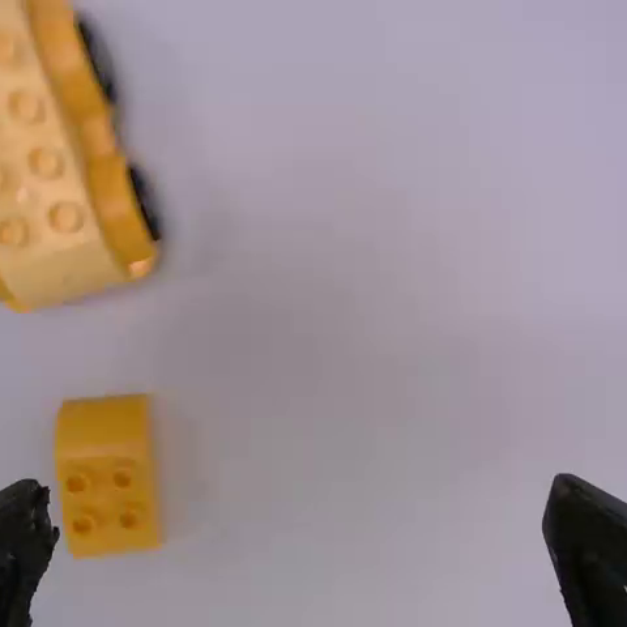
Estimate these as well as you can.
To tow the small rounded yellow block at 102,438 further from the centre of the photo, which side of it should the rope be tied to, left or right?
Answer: left
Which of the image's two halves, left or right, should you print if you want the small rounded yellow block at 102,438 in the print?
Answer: left
